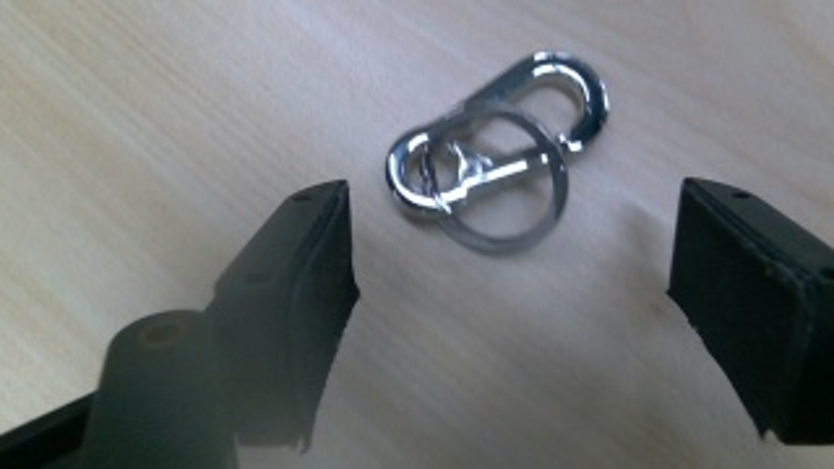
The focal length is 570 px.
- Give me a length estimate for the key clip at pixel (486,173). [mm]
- 46 millimetres.
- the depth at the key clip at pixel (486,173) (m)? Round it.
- 0.12 metres.
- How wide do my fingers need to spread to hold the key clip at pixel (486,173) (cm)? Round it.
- 3 centimetres.
